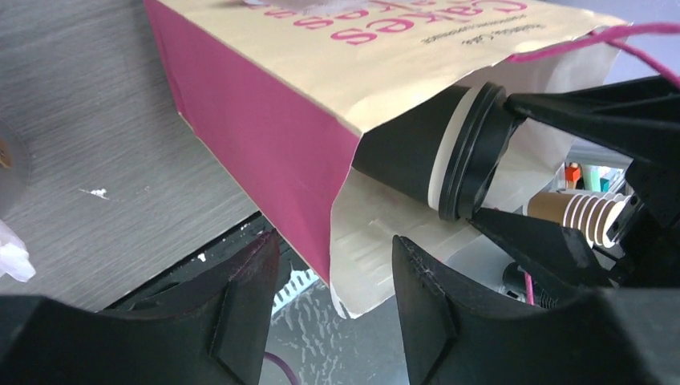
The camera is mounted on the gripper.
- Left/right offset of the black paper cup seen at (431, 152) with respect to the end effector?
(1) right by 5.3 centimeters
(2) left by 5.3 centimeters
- (1)
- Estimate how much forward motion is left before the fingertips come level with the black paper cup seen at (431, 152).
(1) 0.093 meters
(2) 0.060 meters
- (2)
